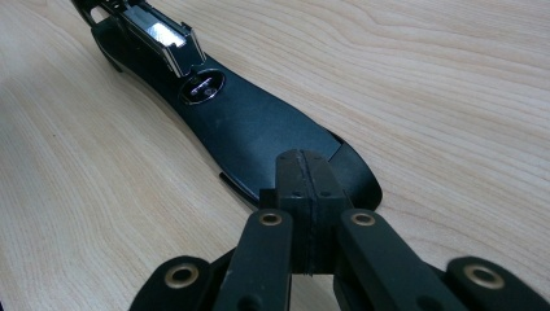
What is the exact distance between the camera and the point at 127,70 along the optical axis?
0.608ft

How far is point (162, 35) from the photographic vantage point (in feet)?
0.461

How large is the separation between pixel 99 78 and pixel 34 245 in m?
0.123

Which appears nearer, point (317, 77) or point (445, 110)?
point (445, 110)

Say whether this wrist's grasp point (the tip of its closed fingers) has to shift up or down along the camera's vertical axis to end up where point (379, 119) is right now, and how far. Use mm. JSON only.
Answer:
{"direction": "up", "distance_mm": 25}

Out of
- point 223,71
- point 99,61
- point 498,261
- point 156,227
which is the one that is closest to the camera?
point 498,261

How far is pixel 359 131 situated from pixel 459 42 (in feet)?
0.288

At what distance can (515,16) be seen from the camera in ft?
0.550

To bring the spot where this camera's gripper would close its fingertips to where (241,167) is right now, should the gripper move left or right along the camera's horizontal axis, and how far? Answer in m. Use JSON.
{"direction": "left", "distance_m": 0.024}

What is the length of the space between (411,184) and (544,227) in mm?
47

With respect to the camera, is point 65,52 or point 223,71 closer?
point 223,71

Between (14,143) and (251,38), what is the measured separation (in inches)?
6.81

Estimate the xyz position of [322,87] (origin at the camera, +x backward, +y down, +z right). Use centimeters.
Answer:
(-16.4, -3.9, 2.8)

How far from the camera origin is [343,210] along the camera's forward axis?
0.075 m

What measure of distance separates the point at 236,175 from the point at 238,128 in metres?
0.025

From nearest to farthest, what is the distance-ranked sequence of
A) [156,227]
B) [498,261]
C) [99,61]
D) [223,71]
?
[498,261] → [156,227] → [223,71] → [99,61]

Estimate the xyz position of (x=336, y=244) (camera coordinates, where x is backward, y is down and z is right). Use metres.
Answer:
(-0.072, 0.023, 0.016)

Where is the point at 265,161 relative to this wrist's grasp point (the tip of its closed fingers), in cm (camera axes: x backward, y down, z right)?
(-0.9, -0.4, -1.3)

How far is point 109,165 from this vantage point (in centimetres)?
16.0

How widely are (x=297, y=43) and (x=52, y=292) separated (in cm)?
19.0

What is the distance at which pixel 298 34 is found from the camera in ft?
0.637

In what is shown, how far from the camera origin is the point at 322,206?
75 millimetres

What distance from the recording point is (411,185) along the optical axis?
4.85 inches

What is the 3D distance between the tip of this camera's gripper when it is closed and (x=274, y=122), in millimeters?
34

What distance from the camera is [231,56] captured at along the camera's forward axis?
0.638 feet

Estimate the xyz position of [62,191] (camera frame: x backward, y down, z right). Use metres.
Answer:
(-0.156, 0.020, -0.118)

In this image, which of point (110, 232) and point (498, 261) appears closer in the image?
point (498, 261)
